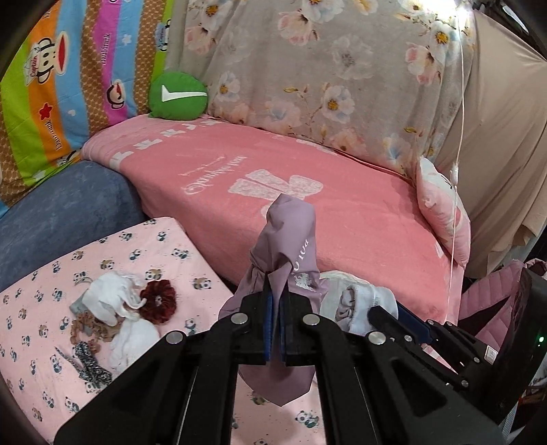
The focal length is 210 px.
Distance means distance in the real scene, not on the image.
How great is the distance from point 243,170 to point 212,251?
0.261 m

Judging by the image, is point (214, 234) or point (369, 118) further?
point (369, 118)

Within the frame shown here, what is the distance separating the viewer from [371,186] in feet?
2.419

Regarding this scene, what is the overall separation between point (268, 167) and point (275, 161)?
0.181 ft

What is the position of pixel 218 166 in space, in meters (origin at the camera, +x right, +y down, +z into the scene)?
(-0.186, -0.179, 0.619)

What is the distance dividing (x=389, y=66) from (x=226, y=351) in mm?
1001

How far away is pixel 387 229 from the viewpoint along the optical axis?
21.73 inches

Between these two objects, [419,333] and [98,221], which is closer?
[419,333]

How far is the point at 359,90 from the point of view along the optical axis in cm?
71.6

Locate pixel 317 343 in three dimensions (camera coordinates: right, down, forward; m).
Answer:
(0.014, 0.043, 0.067)

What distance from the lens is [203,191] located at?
501 mm

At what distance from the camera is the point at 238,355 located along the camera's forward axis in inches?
2.50

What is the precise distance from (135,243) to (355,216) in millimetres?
562

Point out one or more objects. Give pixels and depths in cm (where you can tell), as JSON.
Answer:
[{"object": "striped monkey-print cloth", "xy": [68, 75]}, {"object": "thin white cable", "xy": [456, 171]}, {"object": "green round cushion", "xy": [178, 96], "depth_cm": 87.5}, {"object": "purple fabric pouch", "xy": [287, 246], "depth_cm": 10.9}, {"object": "floral cover", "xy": [325, 68], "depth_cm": 70.6}, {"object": "pink blanket", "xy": [308, 191], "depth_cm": 60.6}]

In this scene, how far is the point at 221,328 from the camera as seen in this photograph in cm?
7.1

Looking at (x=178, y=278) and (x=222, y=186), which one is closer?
(x=178, y=278)

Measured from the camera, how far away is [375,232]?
52.9 centimetres

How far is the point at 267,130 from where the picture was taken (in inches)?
39.89
